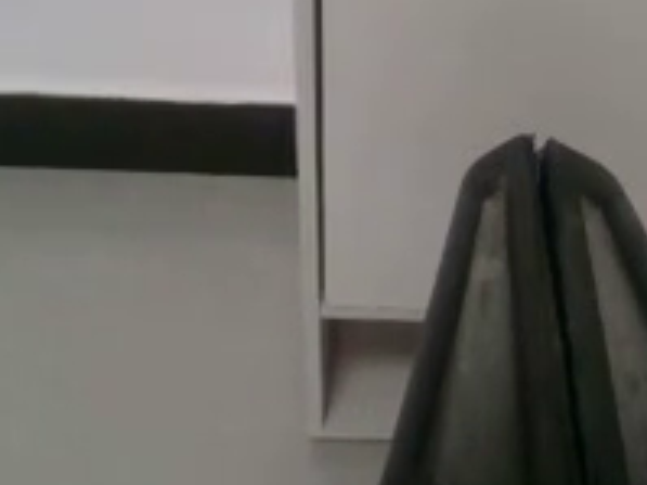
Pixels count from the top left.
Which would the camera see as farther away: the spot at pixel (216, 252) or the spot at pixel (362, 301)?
spot at pixel (216, 252)
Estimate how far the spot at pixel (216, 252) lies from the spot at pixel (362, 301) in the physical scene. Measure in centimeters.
20.1
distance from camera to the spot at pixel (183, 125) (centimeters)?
66.2
